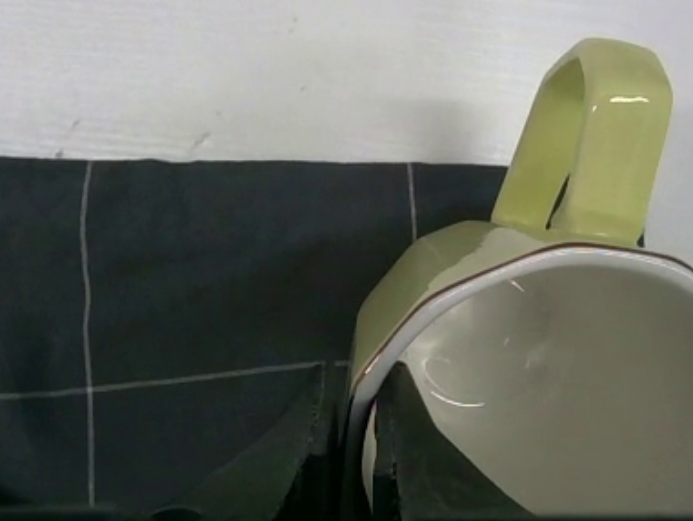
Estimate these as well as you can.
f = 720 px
<question>From where the camera stands, is the spot at x=386, y=410 or the spot at x=155, y=452 closer? Tell me briefly.</question>
<answer>The spot at x=386, y=410, by the look of it.</answer>
<question>Where along the depth axis is the spot at x=153, y=99, counting from the camera, in cm? Round it. Tell me briefly.</question>
<answer>It's about 22 cm away.</answer>
<question>How far is the spot at x=473, y=312 from where the picture was taken, in cm? Round it. Tell me briefly.</question>
<answer>20 cm or so.</answer>
